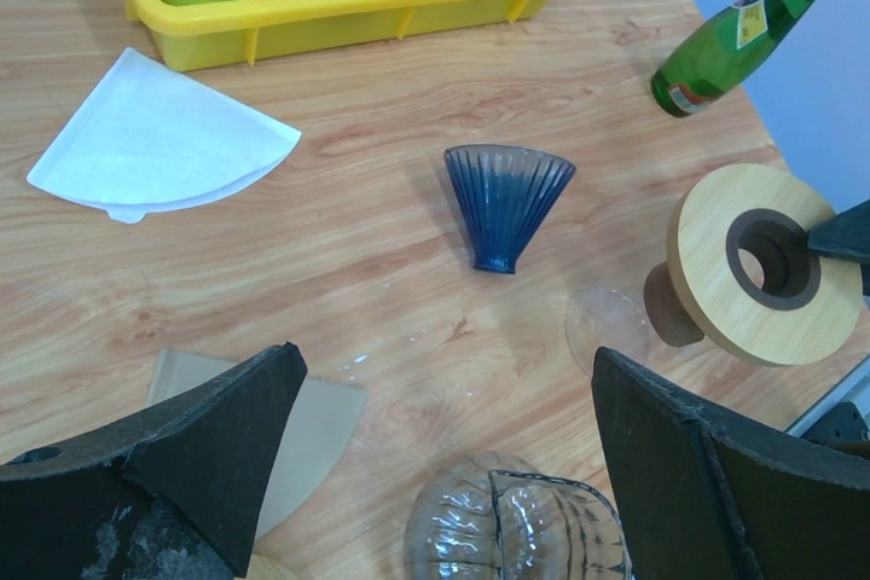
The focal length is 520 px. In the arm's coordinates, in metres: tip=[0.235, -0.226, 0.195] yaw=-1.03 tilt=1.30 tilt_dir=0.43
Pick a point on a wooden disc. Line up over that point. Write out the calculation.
Wooden disc: pixel (783, 323)
Going straight down, the gripper lands at: (320, 434)
Gap right in the image ≈ 0.218 m
Gap up in the image ≈ 0.054 m
Image right, in the arm's axes = (cos(yaw), sin(yaw)) = (cos(-1.03), sin(-1.03)) = (0.515, -0.857)
Image up, in the arm's axes = (-sin(yaw), cos(yaw)) = (0.857, 0.515)
Move = gap right × image right + gap up × image up = 0.218 × (0.515, -0.857) + 0.054 × (0.857, 0.515) = (0.159, -0.159) m
New position = tip + move = (0.235, -0.226) + (0.159, -0.159) = (0.394, -0.385) m
Length of the move = √(0.159² + (-0.159)²) = 0.225 m
Lined up before the move (within 0.02 m)? 0.225 ≥ 0.02, so no
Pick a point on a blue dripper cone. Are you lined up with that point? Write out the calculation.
Blue dripper cone: pixel (509, 180)
Going straight down, the gripper lands at: (320, 434)
Gap right in the image ≈ 0.094 m
Gap up in the image ≈ 0.158 m
Image right, in the arm's axes = (cos(yaw), sin(yaw)) = (cos(-1.03), sin(-1.03)) = (0.515, -0.857)
Image up, in the arm's axes = (-sin(yaw), cos(yaw)) = (0.857, 0.515)
Move = gap right × image right + gap up × image up = 0.094 × (0.515, -0.857) + 0.158 × (0.857, 0.515) = (0.184, 0.001) m
New position = tip + move = (0.235, -0.226) + (0.184, 0.001) = (0.419, -0.225) m
Length of the move = √(0.184² + 0.001²) = 0.184 m
Lined up (within 0.02 m)? 0.184 ≥ 0.02, so no
